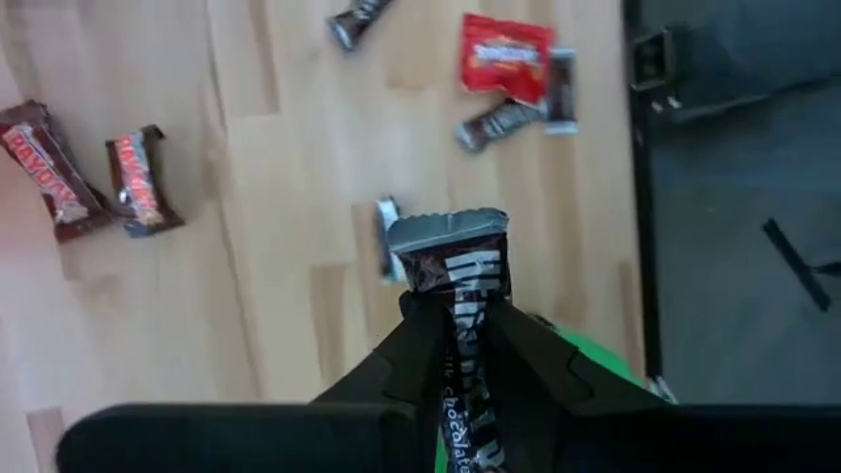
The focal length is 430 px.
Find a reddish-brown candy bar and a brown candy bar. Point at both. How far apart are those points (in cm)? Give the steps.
Reddish-brown candy bar: at (36, 146), depth ≈ 28.7 cm
Brown candy bar: at (147, 212), depth ≈ 30.9 cm
Difference in the image plane ≈ 7.5 cm
Depth difference = 30.9 - 28.7 = 2.2 cm
Straight-line distance = sqrt(difference in the image plane^2 + depth difference^2) = sqrt(7.5^2 + 2.2^2) = 7.8 cm
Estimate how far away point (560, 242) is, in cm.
40.3
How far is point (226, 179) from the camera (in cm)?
33.7
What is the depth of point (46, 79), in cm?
30.6
